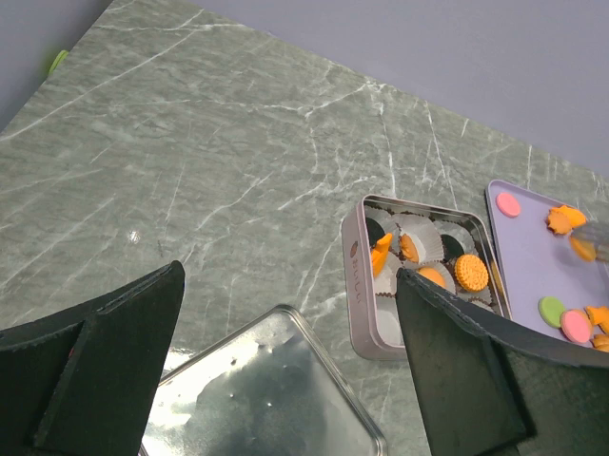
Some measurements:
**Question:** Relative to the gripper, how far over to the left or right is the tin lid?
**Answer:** From here, 31 millimeters to the left.

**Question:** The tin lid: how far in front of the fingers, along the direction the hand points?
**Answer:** About 23 millimeters along the axis.

